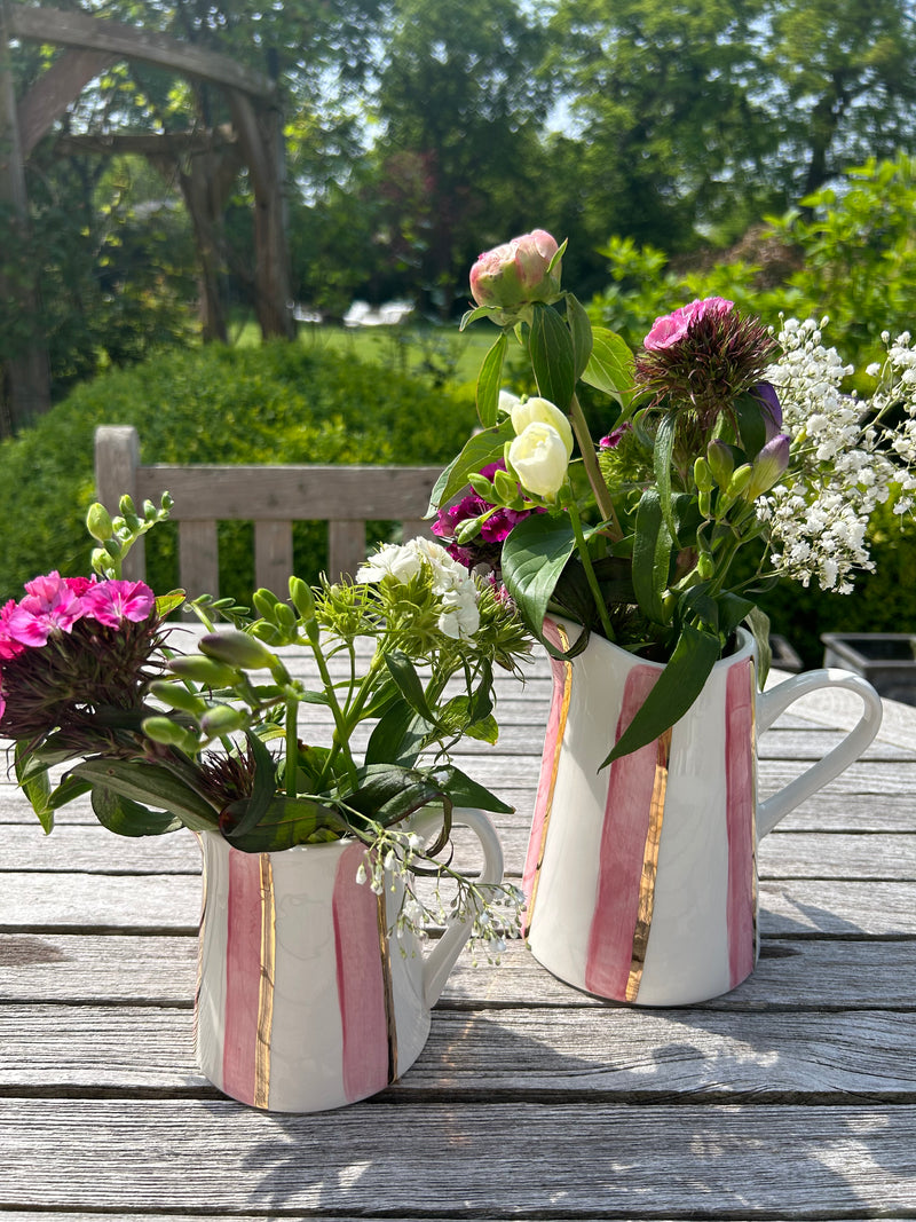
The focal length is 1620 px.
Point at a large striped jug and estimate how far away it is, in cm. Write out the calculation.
Position in the image: (660, 825)
Endpoints: (601, 994), (740, 635)
Apparent span = √((740 - 601)² + (994 - 635)²) = 385 px
Real span ≈ 17.7 cm
Distance = focal length × real span / apparent span = 1620 × 17.7 / 385 = 74.5 cm
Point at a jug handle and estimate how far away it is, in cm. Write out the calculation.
Position in the image: (456, 927)
Endpoints: (432, 1007), (473, 809)
Apparent span = √((473 - 432)² + (1007 - 809)²) = 202 px
Real span ≈ 8.9 cm
Distance = focal length × real span / apparent span = 1620 × 8.9 / 202 = 71.4 cm
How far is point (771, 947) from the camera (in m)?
0.799
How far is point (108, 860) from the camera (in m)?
0.859
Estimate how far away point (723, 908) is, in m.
0.749
